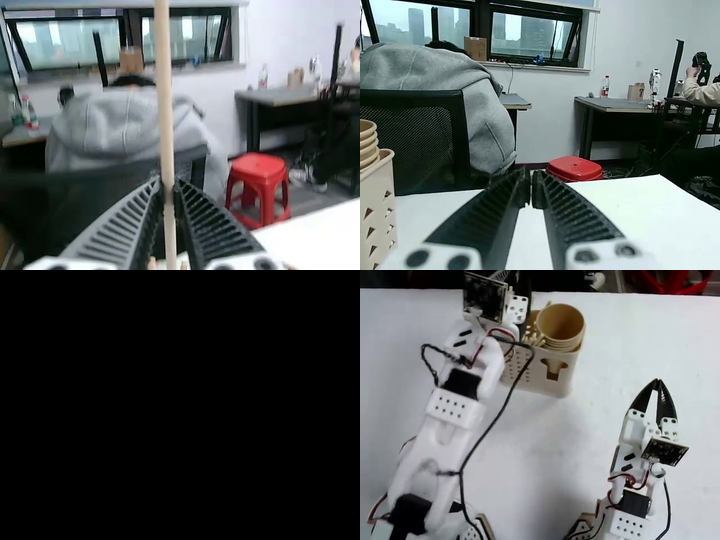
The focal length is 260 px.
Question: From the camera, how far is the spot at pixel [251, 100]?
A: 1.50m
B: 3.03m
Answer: A

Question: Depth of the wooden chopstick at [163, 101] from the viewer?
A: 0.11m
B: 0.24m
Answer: A

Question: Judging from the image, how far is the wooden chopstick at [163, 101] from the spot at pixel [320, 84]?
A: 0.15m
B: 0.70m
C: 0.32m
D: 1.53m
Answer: D

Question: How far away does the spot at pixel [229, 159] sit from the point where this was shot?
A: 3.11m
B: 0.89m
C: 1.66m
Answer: C

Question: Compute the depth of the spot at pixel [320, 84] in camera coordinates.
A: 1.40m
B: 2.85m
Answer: A

